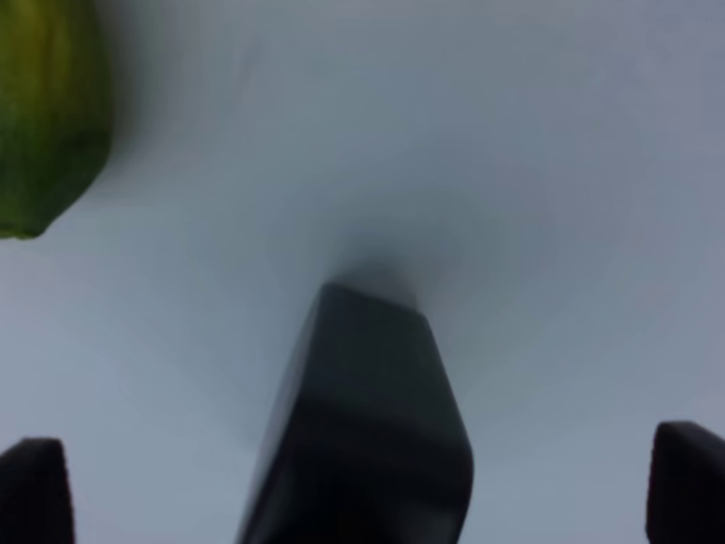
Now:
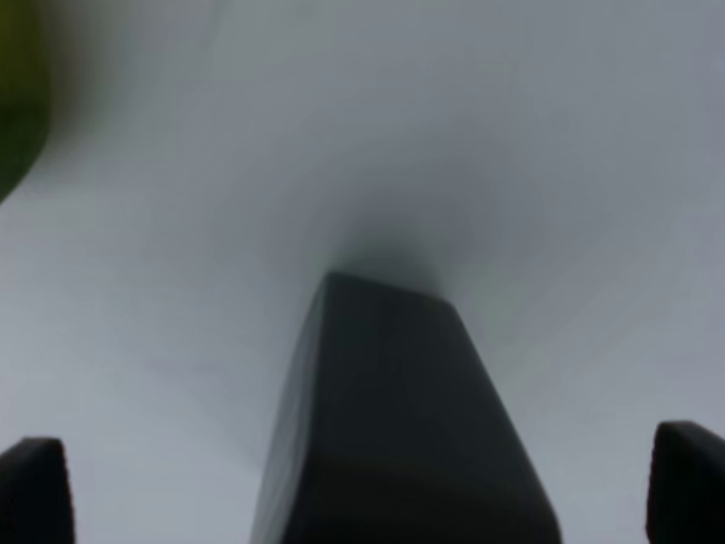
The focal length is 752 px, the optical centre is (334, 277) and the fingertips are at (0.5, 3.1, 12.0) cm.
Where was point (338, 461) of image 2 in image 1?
[319, 398]
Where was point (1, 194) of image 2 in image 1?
[70, 200]
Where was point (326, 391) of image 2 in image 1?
[313, 366]
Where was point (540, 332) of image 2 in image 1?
[502, 344]
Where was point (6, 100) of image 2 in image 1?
[84, 129]
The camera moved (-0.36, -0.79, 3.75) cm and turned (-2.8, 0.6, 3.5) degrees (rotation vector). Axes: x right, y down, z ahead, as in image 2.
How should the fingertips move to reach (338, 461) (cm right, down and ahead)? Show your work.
In image 1: (319, 398)
Lens distortion: small
Corrected for the turn = (319, 398) rotated by (2.8, -0.6, -3.5) degrees = (317, 362)
Parallax in y = 362 - 461 = -99 px
Pixels from centre = 362 - 277 = 85 px
Depth = (focal length * move down - pixels from centre * move ahead) / parallax = (752 * (-0.79) - 85 * 3.75) / (-99) = (-594.08 - 318.75) / (-99) = -912.83 / (-99) = 9.2 cm
Right of the camera = (x - centre x) * depth / focal length = (338 - 334) * 9.2 / 752 = 0.0 cm
Down from the camera = (y - centre y) * depth / focal length = (461 - 277) * 9.2 / 752 = 2.3 cm
From the fingertips = (right, down, depth) - fingertips = (0.0, 2.3, 9.2) - (0.5, 3.1, 12.0) = (-0.5, -0.8, -2.8) cm
If I closed now, would that point be between the fingertips? no
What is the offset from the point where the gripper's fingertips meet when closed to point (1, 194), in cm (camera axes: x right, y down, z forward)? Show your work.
In image 1: (70, 200)
Lens distortion: small
Corrected for the turn = (70, 200) rotated by (2.8, -0.6, -3.5) degrees = (54, 179)
Parallax in x = 54 - 1 = 53 px
Pixels from centre = 54 - 334 = -280 px
Depth = (focal length * move right - pixels from centre * move ahead) / parallax = (752 * (-0.36) - (-280) * 3.75) / 53 = (-270.72 - (-1050)) / 53 = 779.28 / 53 = 14.7 cm
Right of the camera = (x - centre x) * depth / focal length = (1 - 334) * 14.7 / 752 = -6.5 cm
Down from the camera = (y - centre y) * depth / focal length = (194 - 277) * 14.7 / 752 = -1.6 cm
From the fingertips = (right, down, depth) - fingertips = (-6.5, -1.6, 14.7) - (0.5, 3.1, 12.0) = (-7.0, -4.7, 2.7) cm
If I closed now, would that point be between the fingertips? no
